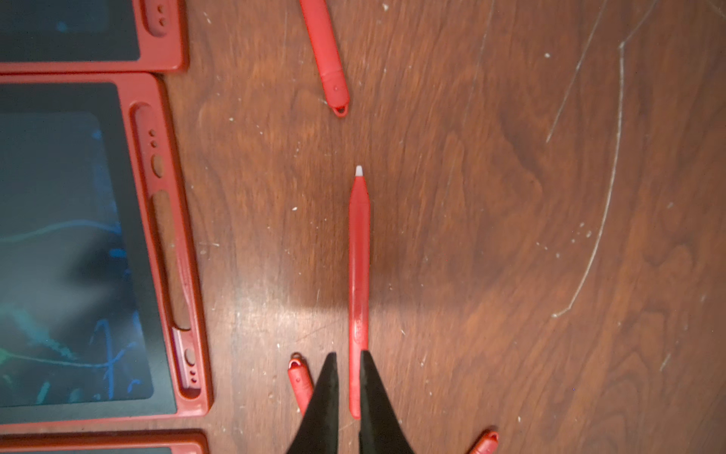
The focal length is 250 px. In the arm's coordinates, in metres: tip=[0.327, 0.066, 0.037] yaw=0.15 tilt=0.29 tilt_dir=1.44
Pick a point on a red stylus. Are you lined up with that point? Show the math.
Red stylus: at (359, 209)
Where the gripper would land: (350, 337)
Gap right in the picture ≈ 0.003 m
Gap up in the picture ≈ 0.053 m
Picture right, in the arm's axes = (cos(yaw), sin(yaw)) = (cos(0.15), sin(0.15)) = (0.989, 0.149)
Picture up, in the arm's axes = (-sin(yaw), cos(yaw)) = (-0.149, 0.989)
Move = gap right * picture right + gap up * picture up = 0.003 * (0.989, 0.149) + 0.053 * (-0.149, 0.989) = (-0.005, 0.053) m
New position = tip + move = (0.327, 0.066) + (-0.005, 0.053) = (0.322, 0.119) m
Length of the move = sqrt((-0.005)^2 + 0.053^2) = 0.053 m
Lined up (within 0.02 m)? 0.053 >= 0.02, so no
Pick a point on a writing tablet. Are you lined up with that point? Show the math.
Writing tablet: at (96, 352)
Where the gripper would land: (350, 337)
Gap right in the picture ≈ -0.113 m
Gap up in the picture ≈ -0.008 m
Picture right, in the arm's axes = (cos(yaw), sin(yaw)) = (cos(0.15), sin(0.15)) = (0.989, 0.149)
Picture up, in the arm's axes = (-sin(yaw), cos(yaw)) = (-0.149, 0.989)
Move = gap right * picture right + gap up * picture up = -0.113 * (0.989, 0.149) + (-0.008) * (-0.149, 0.989) = (-0.111, -0.025) m
New position = tip + move = (0.327, 0.066) + (-0.111, -0.025) = (0.216, 0.041) m
Length of the move = sqrt((-0.111)^2 + (-0.025)^2) = 0.114 m
Lined up (within 0.02 m)? 0.114 >= 0.02, so no
